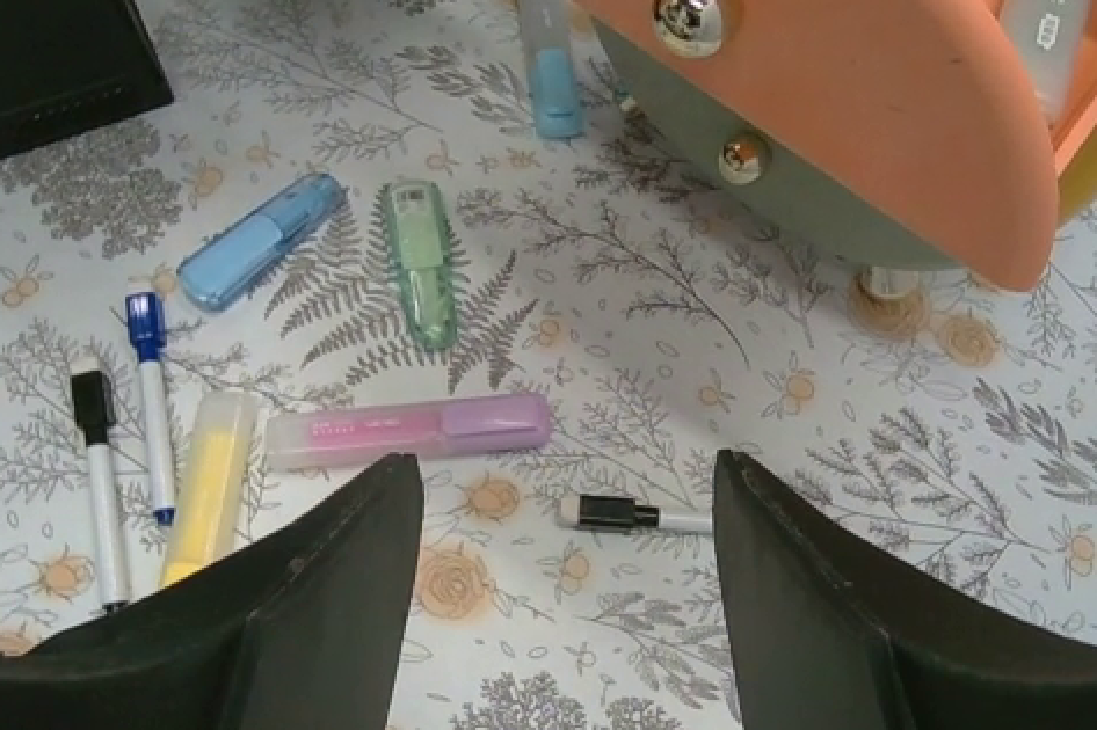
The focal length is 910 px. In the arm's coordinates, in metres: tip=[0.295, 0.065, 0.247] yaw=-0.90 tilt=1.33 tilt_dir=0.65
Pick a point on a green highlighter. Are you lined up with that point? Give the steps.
Green highlighter: pixel (420, 267)
Going straight down, the gripper lands at: (530, 664)
Gap right in the image ≈ -0.054 m
Gap up in the image ≈ 0.170 m
Image right, in the arm's axes = (cos(yaw), sin(yaw)) = (cos(-0.90), sin(-0.90)) = (0.622, -0.783)
Image up, in the arm's axes = (-sin(yaw), cos(yaw)) = (0.783, 0.622)
Move = gap right × image right + gap up × image up = -0.054 × (0.622, -0.783) + 0.170 × (0.783, 0.622) = (0.100, 0.148) m
Target = tip + move = (0.295, 0.065) + (0.100, 0.148) = (0.395, 0.213) m
Distance to move = √(0.100² + 0.148²) = 0.179 m
Lined up (within 0.02 m)? 0.179 ≥ 0.02, so no
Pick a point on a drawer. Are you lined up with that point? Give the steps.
Drawer: pixel (852, 22)
Going straight down, the gripper lands at: (530, 664)
Gap right in the image ≈ 0.066 m
Gap up in the image ≈ 0.116 m
Image right, in the arm's axes = (cos(yaw), sin(yaw)) = (cos(-0.90), sin(-0.90)) = (0.622, -0.783)
Image up, in the arm's axes = (-sin(yaw), cos(yaw)) = (0.783, 0.622)
Move = gap right × image right + gap up × image up = 0.066 × (0.622, -0.783) + 0.116 × (0.783, 0.622) = (0.132, 0.020) m
Target = tip + move = (0.295, 0.065) + (0.132, 0.020) = (0.427, 0.085) m
Distance to move = √(0.132² + 0.020²) = 0.134 m
Lined up (within 0.02 m)? 0.134 ≥ 0.02, so no
